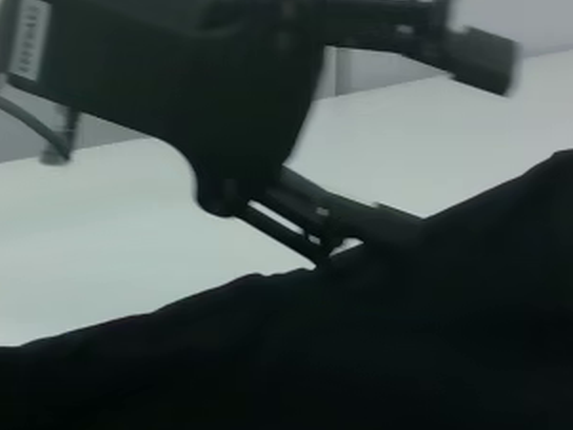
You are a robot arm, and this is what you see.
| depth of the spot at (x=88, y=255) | 23.8 in |
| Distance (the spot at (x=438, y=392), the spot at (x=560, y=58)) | 27.8 in |
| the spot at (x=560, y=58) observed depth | 42.8 in |
